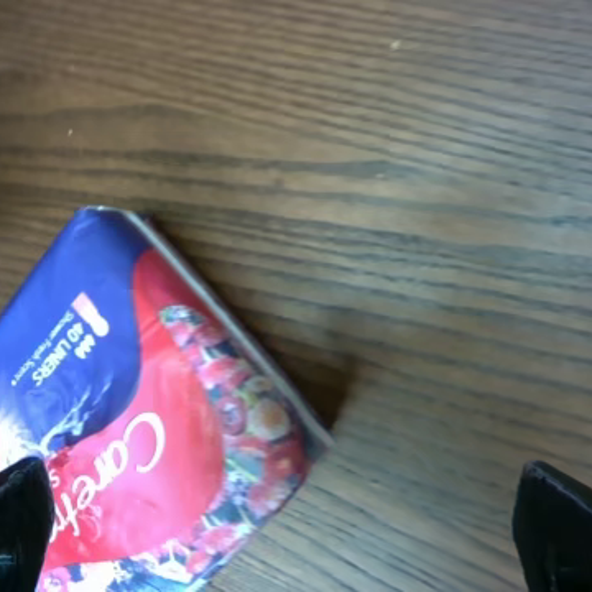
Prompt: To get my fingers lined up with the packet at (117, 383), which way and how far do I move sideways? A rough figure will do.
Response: Roughly 5 centimeters to the left for the packet at (117, 383).

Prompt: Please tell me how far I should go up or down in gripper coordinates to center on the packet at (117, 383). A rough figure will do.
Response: The up/down move of the end effector in its own frame that lines it up with the packet at (117, 383) is 3 centimeters down.

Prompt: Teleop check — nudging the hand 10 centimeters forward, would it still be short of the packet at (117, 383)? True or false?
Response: false

